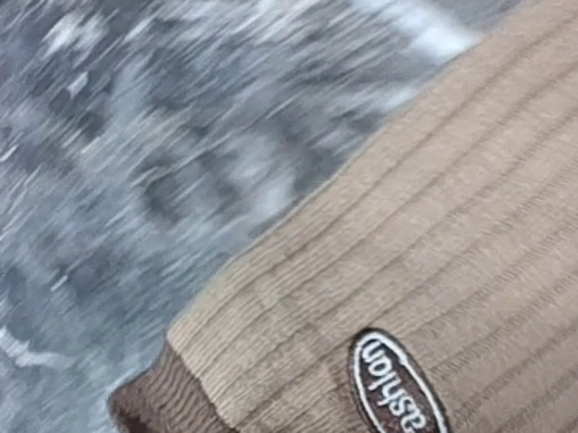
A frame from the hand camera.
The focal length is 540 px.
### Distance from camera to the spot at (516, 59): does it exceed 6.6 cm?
yes

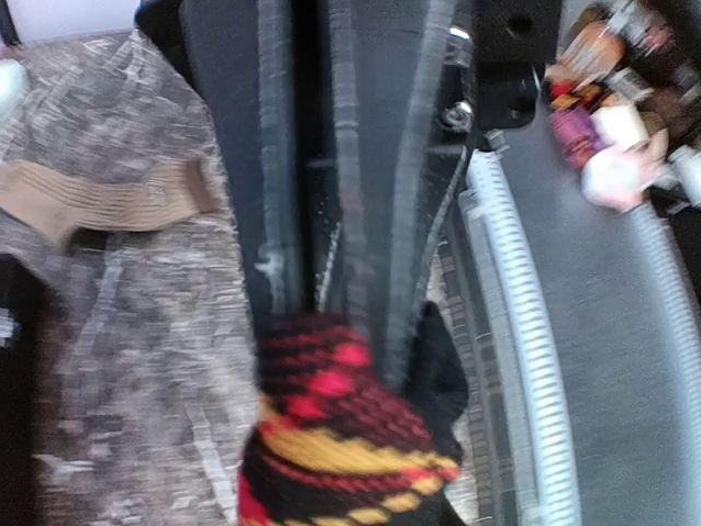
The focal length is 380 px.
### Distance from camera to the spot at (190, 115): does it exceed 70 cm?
no

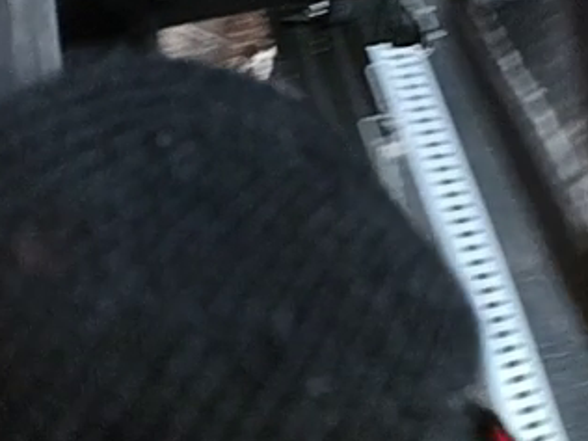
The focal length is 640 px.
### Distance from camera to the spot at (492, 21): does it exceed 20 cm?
no

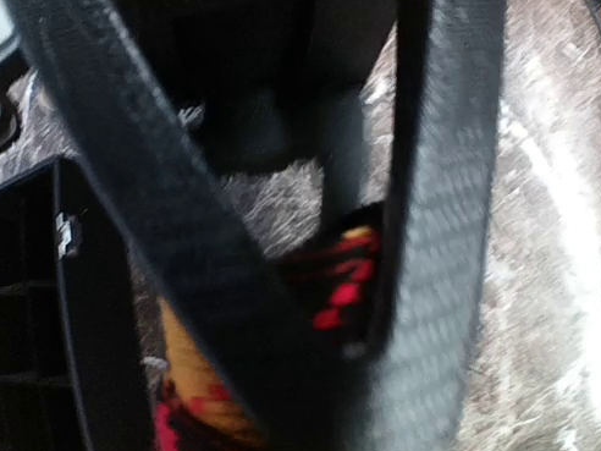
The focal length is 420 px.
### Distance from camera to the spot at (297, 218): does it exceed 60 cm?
no

